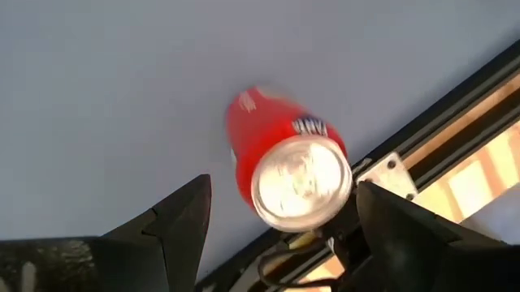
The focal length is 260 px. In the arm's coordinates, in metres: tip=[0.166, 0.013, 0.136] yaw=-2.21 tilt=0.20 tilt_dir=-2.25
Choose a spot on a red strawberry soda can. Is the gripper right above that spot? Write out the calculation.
Red strawberry soda can: at (286, 165)
Where the gripper would land: (281, 179)
Gap right in the picture ≈ 0.003 m
Gap up in the picture ≈ 0.006 m
Picture right, in the arm's axes = (cos(yaw), sin(yaw)) = (cos(-2.21), sin(-2.21)) = (-0.597, -0.803)
Picture up, in the arm's axes = (-sin(yaw), cos(yaw)) = (0.803, -0.597)
Move = gap right * picture right + gap up * picture up = 0.003 * (-0.597, -0.803) + 0.006 * (0.803, -0.597) = (0.003, -0.006) m
Goal = tip + move = (0.166, 0.013) + (0.003, -0.006) = (0.169, 0.007) m
Length of the move = sqrt(0.003^2 + (-0.006)^2) = 0.007 m
Lined up (within 0.02 m)? 0.007 < 0.02, so yes
